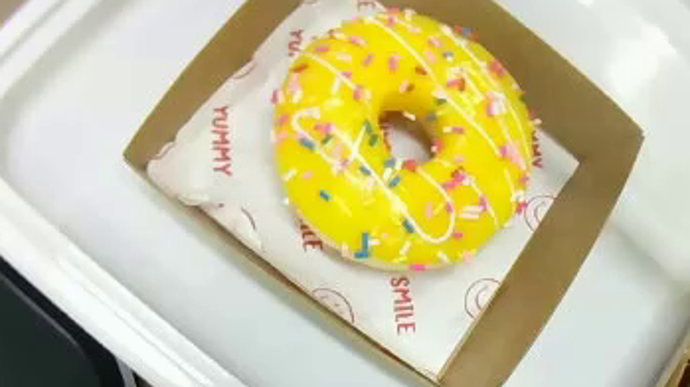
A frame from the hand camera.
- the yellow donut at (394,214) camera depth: 8.9 inches
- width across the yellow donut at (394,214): 3.6 inches
